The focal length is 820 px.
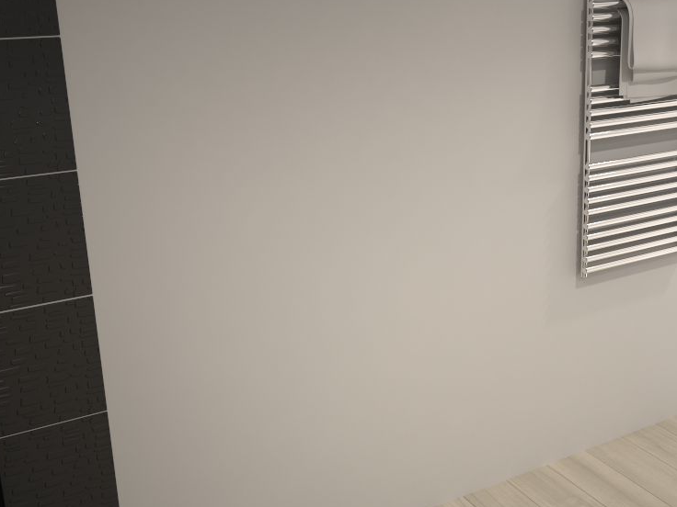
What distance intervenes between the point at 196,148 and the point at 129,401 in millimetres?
608

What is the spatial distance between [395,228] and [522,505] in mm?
937

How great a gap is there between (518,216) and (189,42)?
106 centimetres

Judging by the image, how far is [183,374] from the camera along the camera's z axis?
6.51 feet

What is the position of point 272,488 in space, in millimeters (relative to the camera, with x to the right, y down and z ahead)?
(-168, 607, 2177)

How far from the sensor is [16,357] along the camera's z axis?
1802 mm

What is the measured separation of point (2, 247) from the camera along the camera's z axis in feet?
5.68

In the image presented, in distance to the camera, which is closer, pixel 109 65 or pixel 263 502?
pixel 109 65

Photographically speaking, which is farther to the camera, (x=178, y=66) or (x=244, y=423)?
(x=244, y=423)

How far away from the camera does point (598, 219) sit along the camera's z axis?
246 centimetres

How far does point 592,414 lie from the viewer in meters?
2.65

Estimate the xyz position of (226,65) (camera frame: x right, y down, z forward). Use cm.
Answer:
(-25, -43, 184)

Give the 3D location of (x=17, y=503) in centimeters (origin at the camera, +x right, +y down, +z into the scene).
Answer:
(-70, 55, 189)

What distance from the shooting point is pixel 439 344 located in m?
2.30

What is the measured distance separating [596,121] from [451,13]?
57cm

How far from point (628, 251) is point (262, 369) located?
1.20m

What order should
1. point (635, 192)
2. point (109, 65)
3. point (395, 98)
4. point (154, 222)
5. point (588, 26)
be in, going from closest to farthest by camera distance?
point (109, 65)
point (154, 222)
point (395, 98)
point (588, 26)
point (635, 192)

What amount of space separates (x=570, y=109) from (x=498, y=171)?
0.30 m

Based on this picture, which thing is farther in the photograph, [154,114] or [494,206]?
[494,206]

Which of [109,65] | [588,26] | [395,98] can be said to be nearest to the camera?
[109,65]

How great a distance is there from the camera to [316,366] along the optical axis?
2.14 m

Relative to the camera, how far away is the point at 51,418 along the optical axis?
1.87m

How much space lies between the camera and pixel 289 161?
6.44 feet
